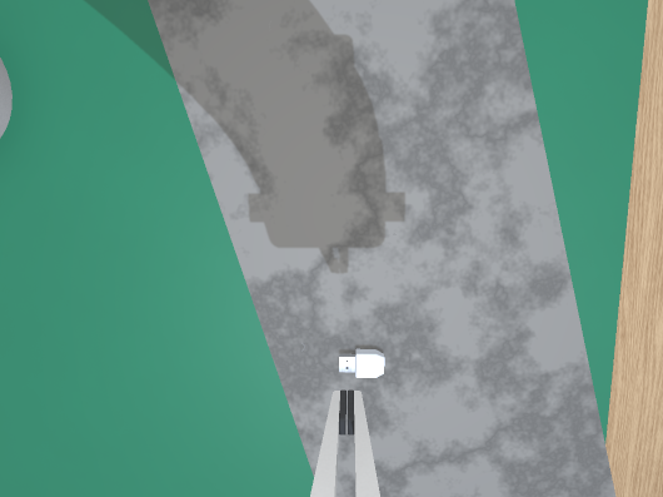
**Question:** distance from camera to the spot at (145, 38)? Roughly is fine. Tell me briefly.
**Answer:** In camera coordinates, the spot at (145, 38) has a depth of 0.21 m.

**Question:** Is the spot at (278, 189) nearer than 0.5 m to the camera or not?
**Answer:** yep

**Question:** From where this photo was taken, how far away is the plug at (363, 363)? Roughly is fine. Tell me briefly.
**Answer:** Looking through the camera, the plug at (363, 363) is about 0.21 m away.

**Question:** 0.3 m — is the spot at (526, 406) closer than that to the camera?
**Answer:** yep

**Question:** What depth does the camera see the spot at (473, 130) at? Roughly is fine. Tell me briefly.
**Answer:** The camera is separated from the spot at (473, 130) by 0.20 m.

